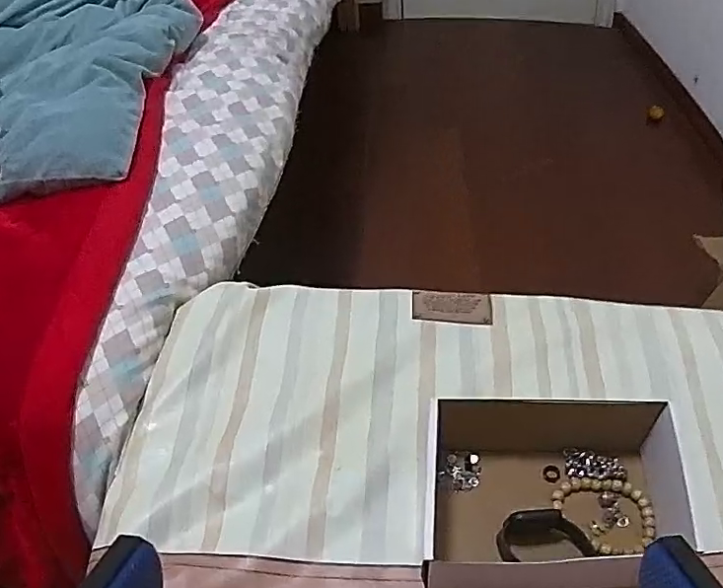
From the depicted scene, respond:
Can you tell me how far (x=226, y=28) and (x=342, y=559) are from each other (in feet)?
3.197

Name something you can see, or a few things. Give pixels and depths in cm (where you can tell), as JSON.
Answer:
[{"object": "small dark ring", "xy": [553, 474]}, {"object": "shallow cardboard box", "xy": [672, 479], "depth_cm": 36.9}, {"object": "black band", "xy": [537, 533]}]

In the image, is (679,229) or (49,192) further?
(679,229)

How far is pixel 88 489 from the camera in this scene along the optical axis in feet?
1.512

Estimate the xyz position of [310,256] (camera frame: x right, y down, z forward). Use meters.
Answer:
(-0.111, -0.083, 1.311)

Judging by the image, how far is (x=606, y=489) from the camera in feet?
1.371

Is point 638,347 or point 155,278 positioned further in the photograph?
point 155,278

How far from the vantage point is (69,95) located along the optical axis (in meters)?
0.708

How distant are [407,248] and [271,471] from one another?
2.968 feet

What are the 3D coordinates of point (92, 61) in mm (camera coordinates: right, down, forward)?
(-372, -329, 738)

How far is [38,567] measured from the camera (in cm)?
52.3

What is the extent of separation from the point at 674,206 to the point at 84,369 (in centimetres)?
138.8

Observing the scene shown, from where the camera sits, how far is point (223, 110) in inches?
32.52

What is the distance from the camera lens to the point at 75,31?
0.869m

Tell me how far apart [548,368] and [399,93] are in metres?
1.473

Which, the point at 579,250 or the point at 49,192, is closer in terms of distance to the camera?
the point at 49,192

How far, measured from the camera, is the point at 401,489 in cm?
43.9

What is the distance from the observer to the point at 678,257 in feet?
4.115
